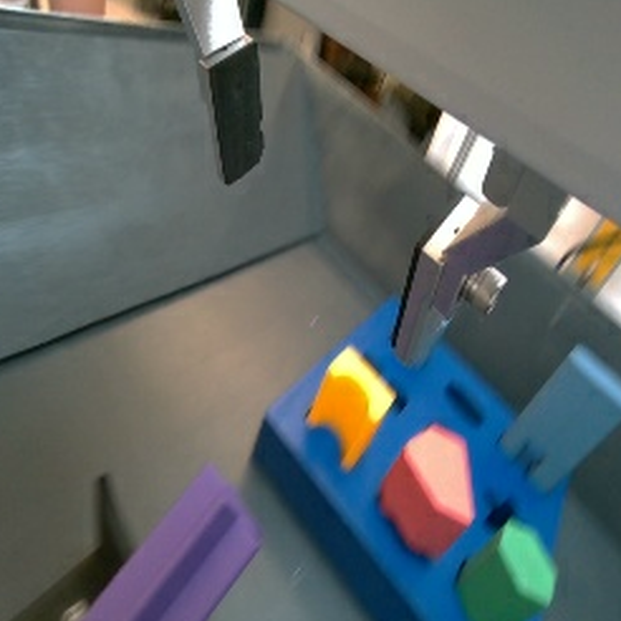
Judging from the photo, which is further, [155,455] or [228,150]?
[155,455]

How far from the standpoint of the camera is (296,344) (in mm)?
450

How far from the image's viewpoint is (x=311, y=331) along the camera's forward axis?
0.472 m

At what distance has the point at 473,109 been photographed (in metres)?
0.077

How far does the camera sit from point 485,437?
1.296 feet

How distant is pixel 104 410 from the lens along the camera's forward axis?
323 millimetres

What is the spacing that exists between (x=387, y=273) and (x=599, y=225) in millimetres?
250

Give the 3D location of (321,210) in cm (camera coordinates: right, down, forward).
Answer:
(1.7, -11.5, 60.7)

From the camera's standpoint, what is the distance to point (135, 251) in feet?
1.289

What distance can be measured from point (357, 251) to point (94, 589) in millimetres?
445

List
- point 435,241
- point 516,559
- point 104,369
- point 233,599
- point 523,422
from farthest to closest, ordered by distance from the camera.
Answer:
point 523,422
point 104,369
point 233,599
point 516,559
point 435,241

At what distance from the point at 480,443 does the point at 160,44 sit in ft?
1.515

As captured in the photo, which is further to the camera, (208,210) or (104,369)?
(208,210)

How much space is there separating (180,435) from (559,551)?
39.5 cm

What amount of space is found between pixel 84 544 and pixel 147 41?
373 mm

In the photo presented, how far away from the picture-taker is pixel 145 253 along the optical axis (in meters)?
0.401

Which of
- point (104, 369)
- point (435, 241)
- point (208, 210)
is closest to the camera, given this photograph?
point (435, 241)

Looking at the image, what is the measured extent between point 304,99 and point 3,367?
457mm

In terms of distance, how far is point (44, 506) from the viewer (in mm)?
268

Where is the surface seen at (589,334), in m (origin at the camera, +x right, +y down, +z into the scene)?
(0.309, 0.020, 0.442)

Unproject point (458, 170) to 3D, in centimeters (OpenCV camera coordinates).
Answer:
(19.3, -13.8, 52.1)

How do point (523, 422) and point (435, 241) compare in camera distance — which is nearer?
point (435, 241)

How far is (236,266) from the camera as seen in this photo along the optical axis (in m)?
0.485
